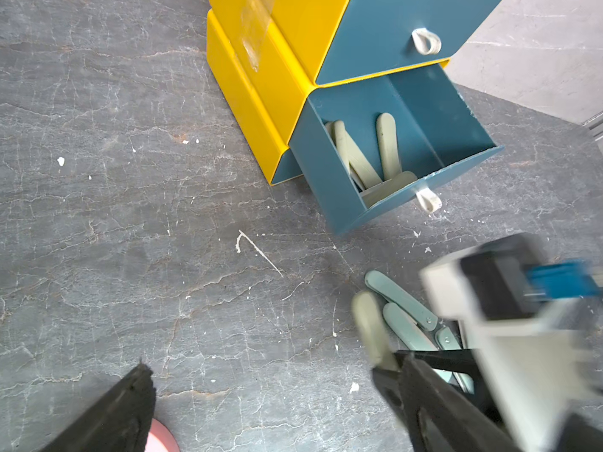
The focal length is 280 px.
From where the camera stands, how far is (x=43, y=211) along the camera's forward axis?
259 mm

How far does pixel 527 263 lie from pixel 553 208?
503 mm

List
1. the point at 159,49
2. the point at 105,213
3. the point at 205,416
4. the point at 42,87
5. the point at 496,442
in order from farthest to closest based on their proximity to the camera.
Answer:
the point at 159,49, the point at 42,87, the point at 105,213, the point at 205,416, the point at 496,442

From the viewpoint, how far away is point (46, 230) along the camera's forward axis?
0.837 ft

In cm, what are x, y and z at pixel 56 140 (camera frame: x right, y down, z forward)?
(-26.8, -8.7, 28.8)

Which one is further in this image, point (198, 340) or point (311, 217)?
point (311, 217)

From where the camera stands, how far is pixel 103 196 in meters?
0.284

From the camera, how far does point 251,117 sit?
325 mm

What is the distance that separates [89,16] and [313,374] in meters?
0.509

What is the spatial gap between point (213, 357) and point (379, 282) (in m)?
0.201

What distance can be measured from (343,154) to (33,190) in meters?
0.314

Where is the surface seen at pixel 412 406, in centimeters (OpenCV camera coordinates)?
(3.5, 5.4, 9.5)

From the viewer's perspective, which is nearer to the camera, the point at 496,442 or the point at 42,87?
the point at 496,442

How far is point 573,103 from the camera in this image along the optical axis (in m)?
0.657

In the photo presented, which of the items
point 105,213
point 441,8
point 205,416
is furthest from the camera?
point 105,213

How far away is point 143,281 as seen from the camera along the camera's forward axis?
26.8 centimetres

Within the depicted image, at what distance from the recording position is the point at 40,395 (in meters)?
0.214

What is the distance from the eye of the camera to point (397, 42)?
0.759 feet

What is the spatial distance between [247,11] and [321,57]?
11.5cm

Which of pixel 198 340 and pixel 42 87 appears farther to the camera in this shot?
pixel 42 87

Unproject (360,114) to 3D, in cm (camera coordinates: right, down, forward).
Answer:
(6.6, -12.1, 33.4)

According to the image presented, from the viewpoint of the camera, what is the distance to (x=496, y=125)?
1.868ft

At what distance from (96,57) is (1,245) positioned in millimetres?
240
